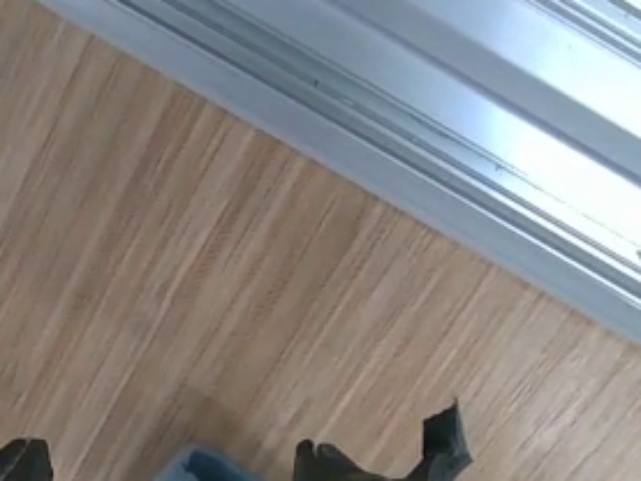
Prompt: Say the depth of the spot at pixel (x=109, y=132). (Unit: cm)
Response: Roughly 16.1 cm from the viewpoint.

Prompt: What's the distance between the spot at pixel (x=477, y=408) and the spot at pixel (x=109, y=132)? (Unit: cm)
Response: About 8.4 cm apart.

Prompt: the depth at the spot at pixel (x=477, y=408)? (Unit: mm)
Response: Estimated at 171 mm.

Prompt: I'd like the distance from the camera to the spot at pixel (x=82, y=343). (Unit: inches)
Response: That's 6.7 in.

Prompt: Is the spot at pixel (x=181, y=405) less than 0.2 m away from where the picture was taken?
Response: yes

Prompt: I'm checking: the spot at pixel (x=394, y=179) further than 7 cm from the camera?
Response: yes

